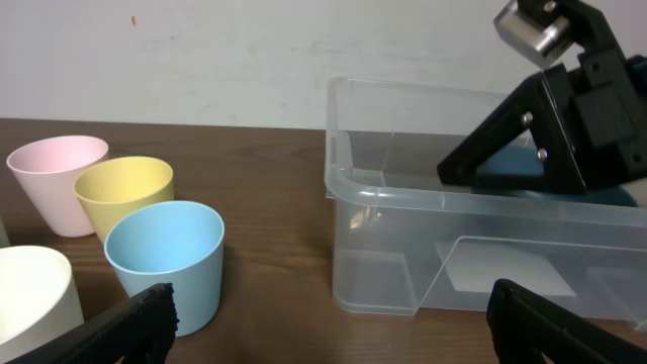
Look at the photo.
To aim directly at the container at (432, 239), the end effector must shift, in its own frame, down.
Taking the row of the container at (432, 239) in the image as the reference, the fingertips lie below it.
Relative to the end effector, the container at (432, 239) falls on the right.
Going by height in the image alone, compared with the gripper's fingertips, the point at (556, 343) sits lower.
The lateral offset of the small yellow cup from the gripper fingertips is 19 cm left.
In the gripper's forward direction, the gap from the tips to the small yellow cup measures 21 cm.
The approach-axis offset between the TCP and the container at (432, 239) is 11 cm.
